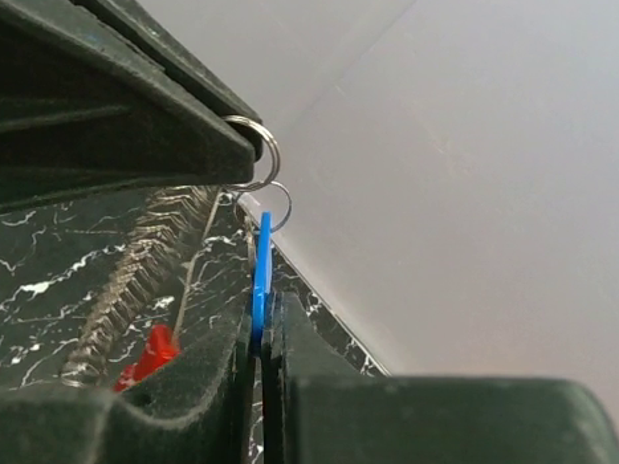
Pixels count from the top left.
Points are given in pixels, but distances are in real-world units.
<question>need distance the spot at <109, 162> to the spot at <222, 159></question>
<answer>28 mm</answer>
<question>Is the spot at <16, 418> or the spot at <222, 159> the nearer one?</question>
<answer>the spot at <16, 418></answer>
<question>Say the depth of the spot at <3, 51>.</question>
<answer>108 mm</answer>
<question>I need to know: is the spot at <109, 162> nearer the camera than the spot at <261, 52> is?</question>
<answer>yes</answer>
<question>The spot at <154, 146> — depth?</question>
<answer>127 mm</answer>
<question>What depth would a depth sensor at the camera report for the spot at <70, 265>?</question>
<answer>572 mm</answer>
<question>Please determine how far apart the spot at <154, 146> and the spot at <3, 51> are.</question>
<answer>37 mm</answer>
